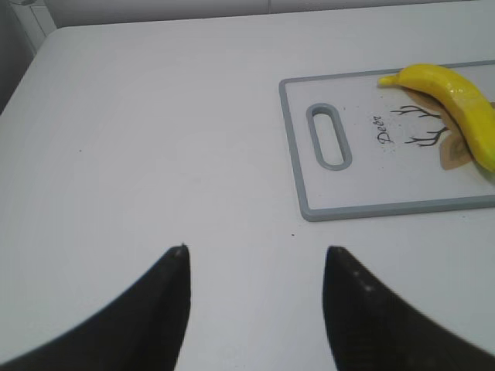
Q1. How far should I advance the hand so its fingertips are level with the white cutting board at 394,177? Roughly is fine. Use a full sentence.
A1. In the pointing direction, the distance still to close between the jaws and the white cutting board at 394,177 is 11 in.

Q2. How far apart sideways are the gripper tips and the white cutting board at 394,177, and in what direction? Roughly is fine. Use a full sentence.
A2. Taken left-right from the claw, the white cutting board at 394,177 is located 6 in to the right.

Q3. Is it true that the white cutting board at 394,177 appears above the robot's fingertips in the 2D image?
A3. Yes.

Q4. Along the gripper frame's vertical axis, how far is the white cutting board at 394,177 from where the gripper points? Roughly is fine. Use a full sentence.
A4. The gripper's vertical error to the white cutting board at 394,177, expressed in its own frame, is 3 in down.

